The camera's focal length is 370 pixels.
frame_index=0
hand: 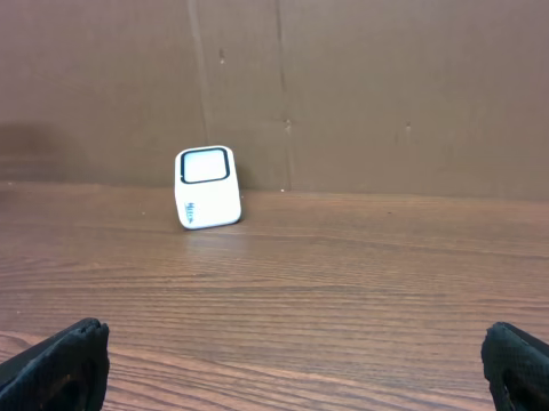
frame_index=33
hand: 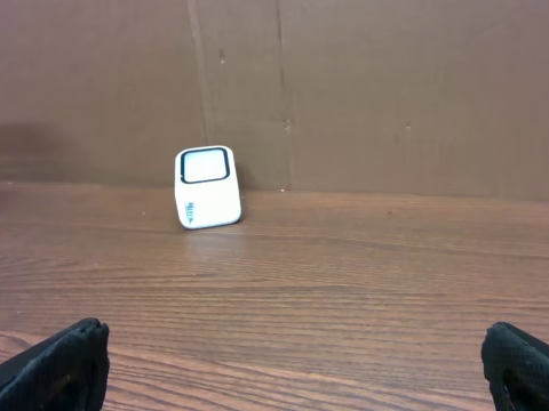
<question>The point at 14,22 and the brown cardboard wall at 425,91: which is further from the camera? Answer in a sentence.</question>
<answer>Between the point at 14,22 and the brown cardboard wall at 425,91, the greater distance from the camera belongs to the point at 14,22.</answer>
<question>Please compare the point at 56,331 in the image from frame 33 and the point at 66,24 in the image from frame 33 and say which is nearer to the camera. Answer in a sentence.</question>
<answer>Looking at the point at 56,331 in the image from frame 33 and the point at 66,24 in the image from frame 33, the camera sits closer to the point at 56,331 in the image from frame 33.</answer>
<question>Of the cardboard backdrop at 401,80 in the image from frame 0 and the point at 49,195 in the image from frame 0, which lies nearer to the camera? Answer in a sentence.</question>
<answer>Of the cardboard backdrop at 401,80 in the image from frame 0 and the point at 49,195 in the image from frame 0, the lower depth value goes to the cardboard backdrop at 401,80 in the image from frame 0.</answer>
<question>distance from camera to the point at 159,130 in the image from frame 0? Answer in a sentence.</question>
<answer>The depth of the point at 159,130 in the image from frame 0 is 0.695 meters.</answer>
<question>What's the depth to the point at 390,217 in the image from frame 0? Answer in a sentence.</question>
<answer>The picture puts the point at 390,217 in the image from frame 0 at a depth of 0.537 meters.</answer>
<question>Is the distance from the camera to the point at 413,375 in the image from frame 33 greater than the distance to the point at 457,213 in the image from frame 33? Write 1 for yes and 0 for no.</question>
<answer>0</answer>
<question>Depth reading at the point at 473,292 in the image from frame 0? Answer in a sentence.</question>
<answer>The estimated depth of the point at 473,292 in the image from frame 0 from the camera is 0.372 meters.</answer>
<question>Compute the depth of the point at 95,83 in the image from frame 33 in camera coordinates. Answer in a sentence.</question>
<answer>The distance from the camera to the point at 95,83 in the image from frame 33 is 0.694 meters.</answer>
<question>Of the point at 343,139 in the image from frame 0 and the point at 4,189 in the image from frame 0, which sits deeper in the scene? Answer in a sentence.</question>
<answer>Of the point at 343,139 in the image from frame 0 and the point at 4,189 in the image from frame 0, the more remote from the camera is the point at 4,189 in the image from frame 0.</answer>
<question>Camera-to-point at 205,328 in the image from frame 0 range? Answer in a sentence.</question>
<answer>The point at 205,328 in the image from frame 0 is at a depth of 0.370 meters.</answer>
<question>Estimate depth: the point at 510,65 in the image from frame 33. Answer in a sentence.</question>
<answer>The picture puts the point at 510,65 in the image from frame 33 at a depth of 0.484 meters.</answer>
